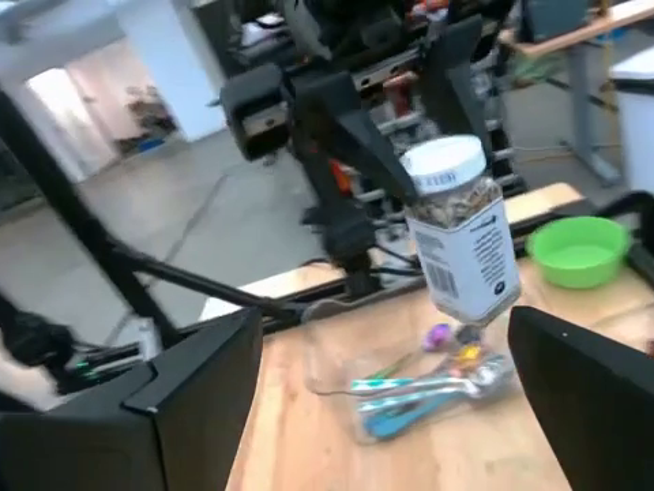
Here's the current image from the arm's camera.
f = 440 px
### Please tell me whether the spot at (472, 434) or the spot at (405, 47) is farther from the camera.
Farther: the spot at (472, 434)

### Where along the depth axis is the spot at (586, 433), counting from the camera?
Looks like 7.6 centimeters.

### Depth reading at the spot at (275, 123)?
Around 24.9 centimeters.

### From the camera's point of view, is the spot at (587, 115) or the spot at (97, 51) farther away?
Looks like the spot at (97, 51).

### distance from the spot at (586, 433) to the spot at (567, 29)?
Best guess: 229.8 centimeters.

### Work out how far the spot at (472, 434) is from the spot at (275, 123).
They're about 39.0 centimeters apart.

